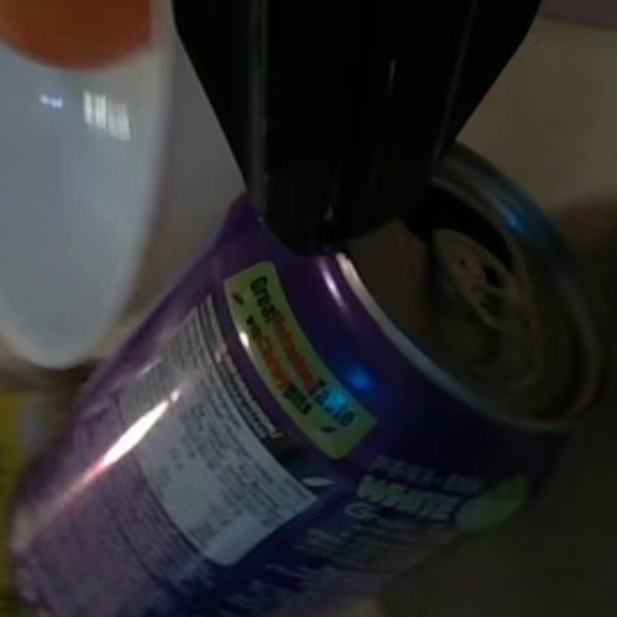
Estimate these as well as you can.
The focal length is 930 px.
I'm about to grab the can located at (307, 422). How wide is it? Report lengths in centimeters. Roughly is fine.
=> 6
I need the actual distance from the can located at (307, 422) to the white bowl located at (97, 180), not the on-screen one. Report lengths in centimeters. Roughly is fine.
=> 20
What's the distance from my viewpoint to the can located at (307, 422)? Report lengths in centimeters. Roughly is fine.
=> 13
